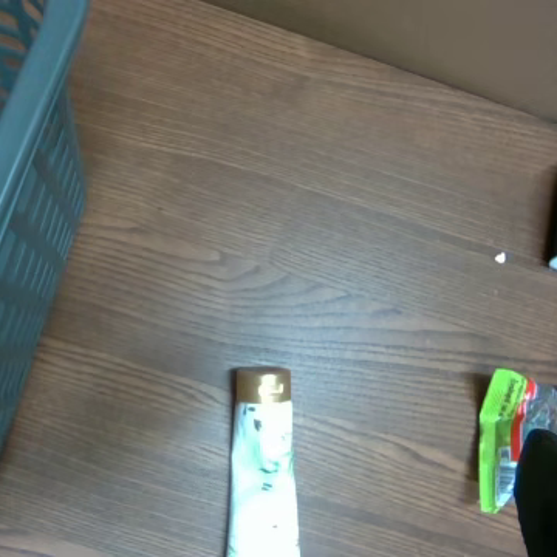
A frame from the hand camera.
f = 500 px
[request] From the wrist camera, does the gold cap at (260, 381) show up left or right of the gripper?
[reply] The gold cap at (260, 381)? right.
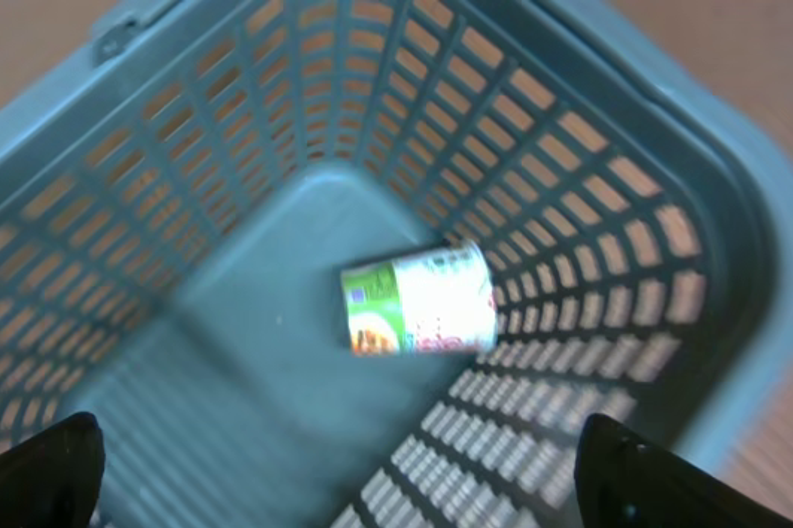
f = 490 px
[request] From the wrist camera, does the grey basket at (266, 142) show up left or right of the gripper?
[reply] The grey basket at (266, 142)? left.
